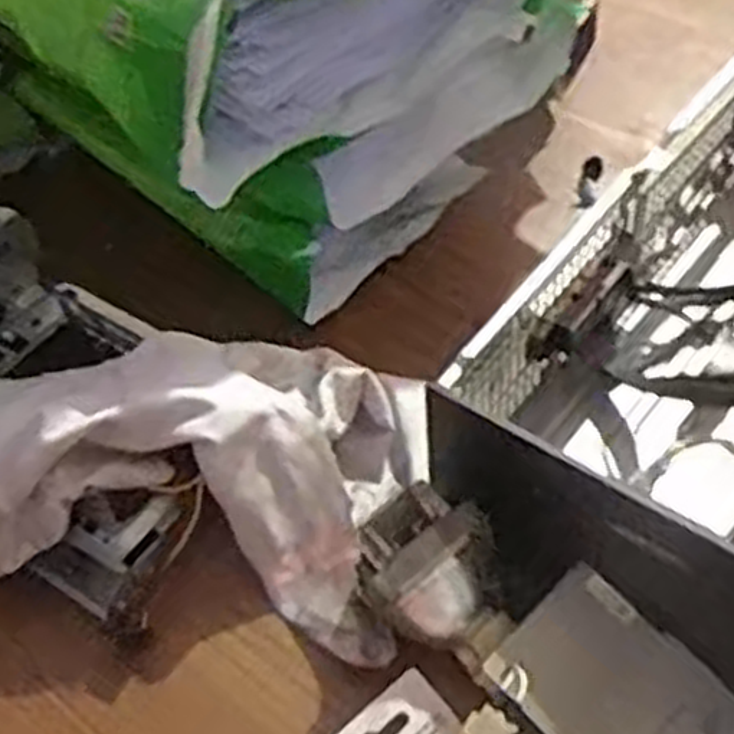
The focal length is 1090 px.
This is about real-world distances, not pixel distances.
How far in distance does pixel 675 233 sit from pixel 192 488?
0.313 meters

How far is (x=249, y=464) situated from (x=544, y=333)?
152 millimetres

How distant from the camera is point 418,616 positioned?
44.8 cm

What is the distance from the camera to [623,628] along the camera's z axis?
443 mm

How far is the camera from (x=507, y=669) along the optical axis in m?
0.429

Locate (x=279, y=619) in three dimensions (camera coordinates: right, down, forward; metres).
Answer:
(-0.040, 0.116, 0.498)

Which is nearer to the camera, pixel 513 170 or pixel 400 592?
pixel 400 592

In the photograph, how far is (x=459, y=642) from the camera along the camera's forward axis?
0.457m

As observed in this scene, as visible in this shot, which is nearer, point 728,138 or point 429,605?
point 429,605

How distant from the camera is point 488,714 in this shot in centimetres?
42.0

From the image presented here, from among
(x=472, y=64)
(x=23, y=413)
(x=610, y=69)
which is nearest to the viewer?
(x=23, y=413)

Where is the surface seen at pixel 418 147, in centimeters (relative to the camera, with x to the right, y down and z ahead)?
(2.8, -11.9, 59.6)

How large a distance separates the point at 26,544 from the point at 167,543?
63 millimetres

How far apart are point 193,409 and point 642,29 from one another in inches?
19.78

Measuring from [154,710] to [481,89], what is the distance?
1.192ft

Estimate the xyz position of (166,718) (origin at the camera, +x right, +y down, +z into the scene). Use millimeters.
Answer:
(-89, 156, 477)

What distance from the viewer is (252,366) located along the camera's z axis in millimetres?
531

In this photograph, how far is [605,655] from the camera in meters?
0.439

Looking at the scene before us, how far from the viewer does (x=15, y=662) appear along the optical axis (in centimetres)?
49.3

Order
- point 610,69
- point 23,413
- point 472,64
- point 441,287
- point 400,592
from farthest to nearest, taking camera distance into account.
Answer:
point 610,69 > point 441,287 > point 472,64 > point 23,413 > point 400,592

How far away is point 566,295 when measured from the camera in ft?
1.711

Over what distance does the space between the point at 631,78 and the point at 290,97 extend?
0.331m

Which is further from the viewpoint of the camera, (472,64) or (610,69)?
(610,69)
